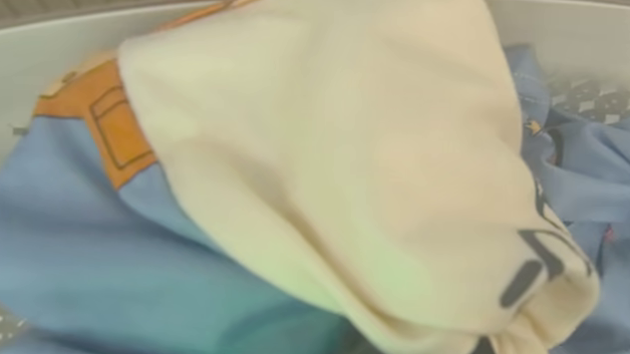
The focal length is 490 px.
How far is point (x=13, y=124) from me, looking through this camera? 6.2 inches
point (x=583, y=70) or point (x=1, y=18) nearer to camera Point (x=1, y=18)
I want to know how far point (x=59, y=62) is from the camera. 5.7 inches
